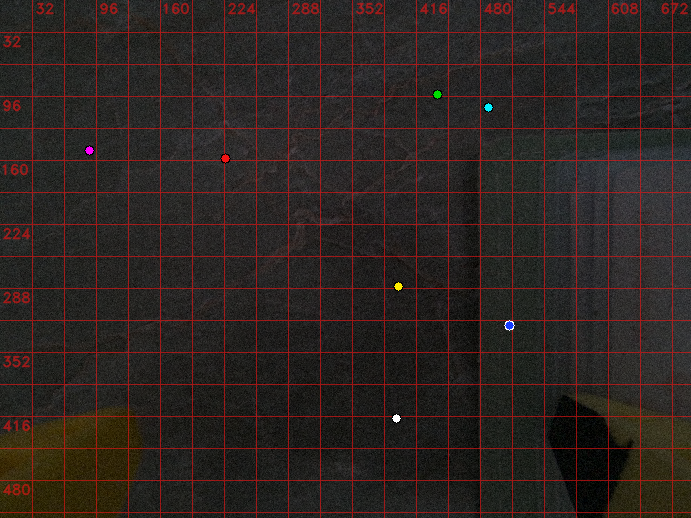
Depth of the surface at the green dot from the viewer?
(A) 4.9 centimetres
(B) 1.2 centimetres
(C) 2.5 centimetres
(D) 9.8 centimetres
(D)
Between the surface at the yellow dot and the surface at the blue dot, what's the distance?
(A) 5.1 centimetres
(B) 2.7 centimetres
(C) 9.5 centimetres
(B)
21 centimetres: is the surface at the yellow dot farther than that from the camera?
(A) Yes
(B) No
(B)
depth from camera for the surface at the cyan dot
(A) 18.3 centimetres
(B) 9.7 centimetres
(B)
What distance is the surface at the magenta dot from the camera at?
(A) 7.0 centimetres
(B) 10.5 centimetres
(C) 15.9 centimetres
(B)
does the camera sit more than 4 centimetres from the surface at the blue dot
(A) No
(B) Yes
(B)
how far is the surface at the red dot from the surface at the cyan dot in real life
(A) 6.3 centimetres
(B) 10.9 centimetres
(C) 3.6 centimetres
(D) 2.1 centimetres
(A)
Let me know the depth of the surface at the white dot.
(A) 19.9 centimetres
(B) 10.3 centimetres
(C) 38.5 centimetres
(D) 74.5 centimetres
(B)
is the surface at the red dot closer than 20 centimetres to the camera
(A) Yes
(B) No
(A)
